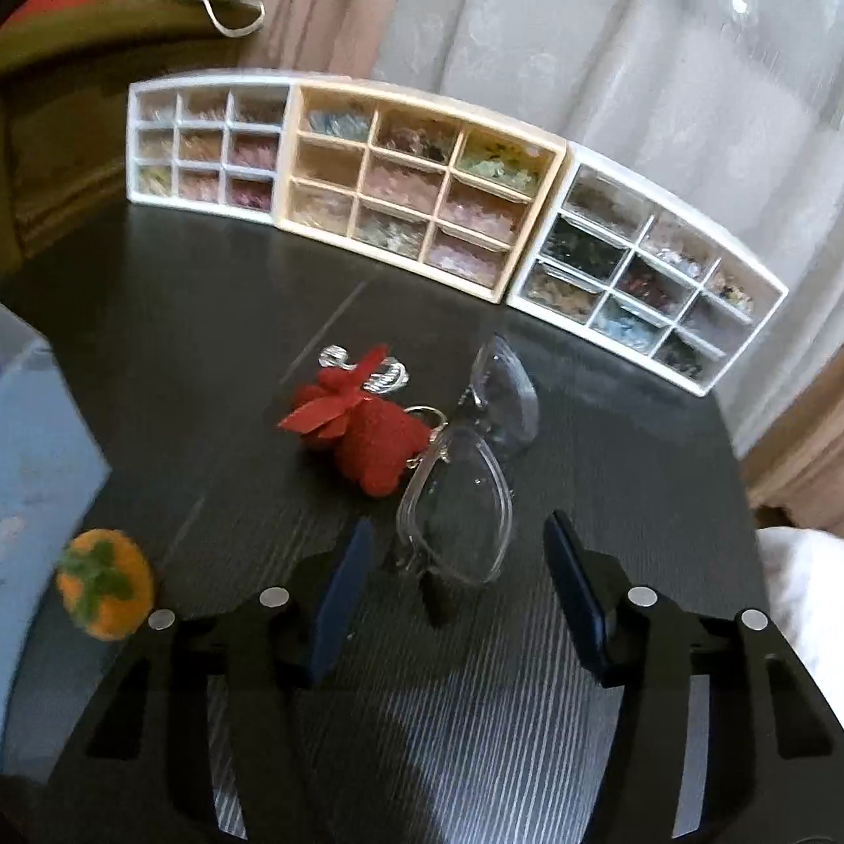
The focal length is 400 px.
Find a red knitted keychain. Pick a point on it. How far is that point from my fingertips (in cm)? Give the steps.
Where the fingertips would meet: pixel (462, 529), depth: about 12.9 cm
Red knitted keychain: pixel (369, 432), depth: about 13.5 cm
Ahead = object depth - fingertip depth = 13.5 - 12.9 = 0.6 cm
Right of the fingertips: about -3.2 cm
Down from the fingertips: about -3.2 cm
Total distance = sqrt(ahead^2 + right^2 + down^2) = sqrt(0.6^2 + (-3.2)^2 + (-3.2)^2) = 4.6 cm
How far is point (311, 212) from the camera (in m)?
0.250
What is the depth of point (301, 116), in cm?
19.6
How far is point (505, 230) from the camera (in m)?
0.236
